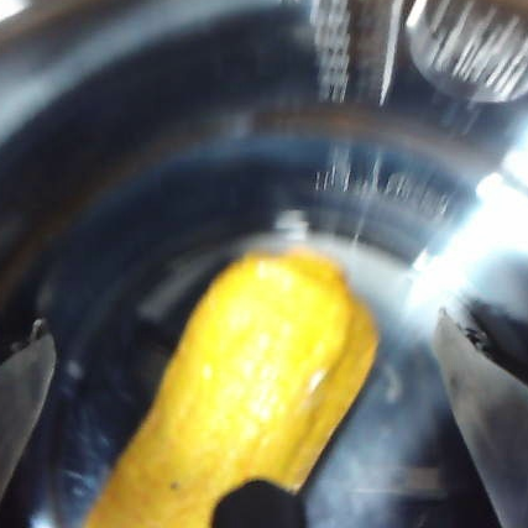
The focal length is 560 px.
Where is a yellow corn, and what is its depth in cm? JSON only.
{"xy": [264, 378], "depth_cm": 11.3}
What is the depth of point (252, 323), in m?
0.116
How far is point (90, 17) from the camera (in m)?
0.123
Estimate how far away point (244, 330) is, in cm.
11.7
